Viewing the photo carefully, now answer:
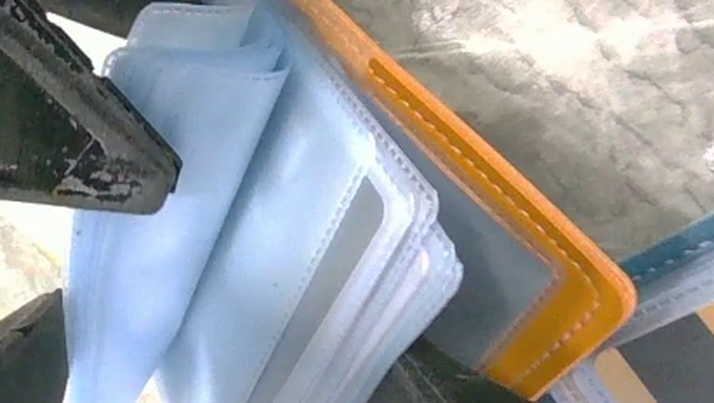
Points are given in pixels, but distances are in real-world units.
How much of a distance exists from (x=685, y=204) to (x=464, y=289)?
36mm

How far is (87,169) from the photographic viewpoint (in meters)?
0.11

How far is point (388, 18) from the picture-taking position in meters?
0.14

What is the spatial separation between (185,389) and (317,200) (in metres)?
0.06

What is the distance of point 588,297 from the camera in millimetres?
118

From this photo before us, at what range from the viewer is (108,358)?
0.14 metres

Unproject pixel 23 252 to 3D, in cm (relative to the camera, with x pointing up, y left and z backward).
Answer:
(-1.5, 10.1, -21.6)

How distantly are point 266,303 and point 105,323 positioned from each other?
0.104ft

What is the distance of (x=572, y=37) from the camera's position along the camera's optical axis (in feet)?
0.42

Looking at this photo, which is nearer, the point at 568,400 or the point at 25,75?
the point at 25,75

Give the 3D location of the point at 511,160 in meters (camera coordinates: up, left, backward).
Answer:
(0.007, -0.026, -0.138)

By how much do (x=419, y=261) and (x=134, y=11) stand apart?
0.260 ft

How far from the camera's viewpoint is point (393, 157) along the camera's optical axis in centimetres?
11.4

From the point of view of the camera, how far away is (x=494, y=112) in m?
0.14

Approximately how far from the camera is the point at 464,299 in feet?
0.43

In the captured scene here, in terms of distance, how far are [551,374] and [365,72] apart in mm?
58

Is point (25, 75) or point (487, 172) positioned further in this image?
point (487, 172)

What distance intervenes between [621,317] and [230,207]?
2.58 inches

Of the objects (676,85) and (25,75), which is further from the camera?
(676,85)

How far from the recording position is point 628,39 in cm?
12.4

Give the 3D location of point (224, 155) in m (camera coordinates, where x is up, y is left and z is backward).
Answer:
(0.008, 0.023, -0.128)
